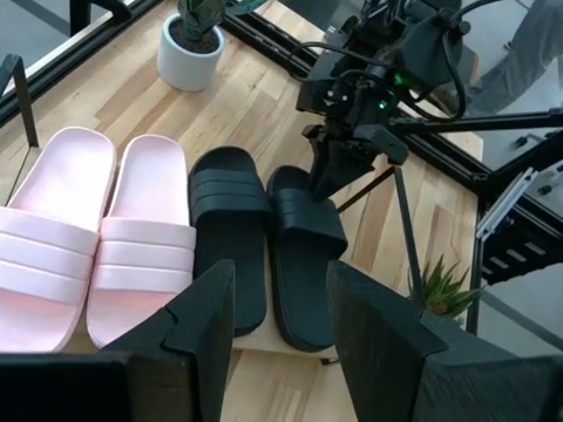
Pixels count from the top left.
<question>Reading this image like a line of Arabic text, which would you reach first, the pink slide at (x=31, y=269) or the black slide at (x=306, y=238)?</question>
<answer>the black slide</answer>
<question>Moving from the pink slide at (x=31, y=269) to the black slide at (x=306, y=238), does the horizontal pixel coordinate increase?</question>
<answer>yes</answer>
